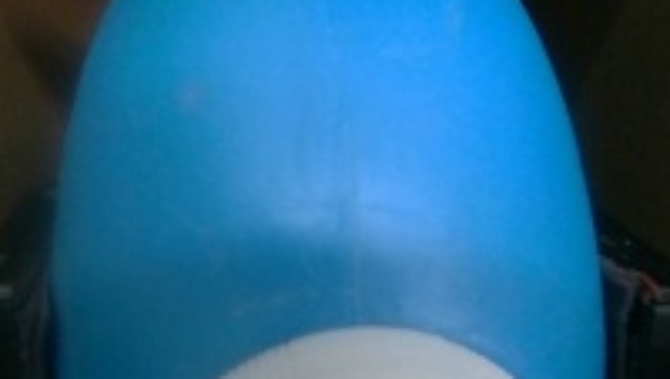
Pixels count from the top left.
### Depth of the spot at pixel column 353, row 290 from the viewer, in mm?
roughly 69 millimetres

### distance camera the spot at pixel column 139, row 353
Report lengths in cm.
roughly 7.0 centimetres

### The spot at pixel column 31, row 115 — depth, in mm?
roughly 90 millimetres

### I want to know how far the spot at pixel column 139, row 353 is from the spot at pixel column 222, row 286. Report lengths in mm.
roughly 11 millimetres

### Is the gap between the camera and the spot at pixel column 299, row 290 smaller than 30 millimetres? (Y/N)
N

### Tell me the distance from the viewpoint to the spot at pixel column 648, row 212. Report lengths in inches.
roughly 4.1 inches

